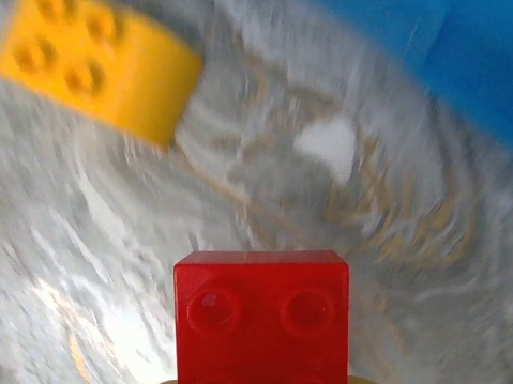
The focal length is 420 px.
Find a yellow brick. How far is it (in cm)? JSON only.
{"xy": [85, 50], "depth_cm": 12.0}
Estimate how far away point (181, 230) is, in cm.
14.0
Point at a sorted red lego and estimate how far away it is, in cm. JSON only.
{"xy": [262, 317], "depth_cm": 7.3}
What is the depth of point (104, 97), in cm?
12.0
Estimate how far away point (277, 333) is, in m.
0.07
